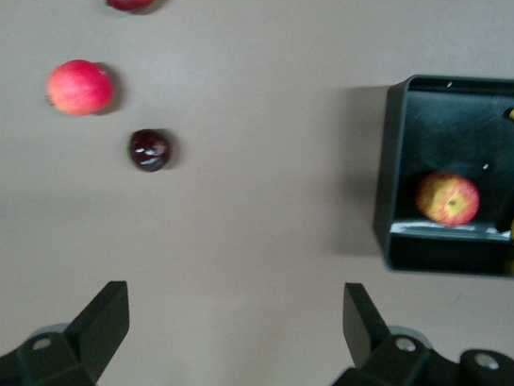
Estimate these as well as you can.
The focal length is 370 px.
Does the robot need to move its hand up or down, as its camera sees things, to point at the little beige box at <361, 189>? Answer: not in view
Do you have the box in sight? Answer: yes
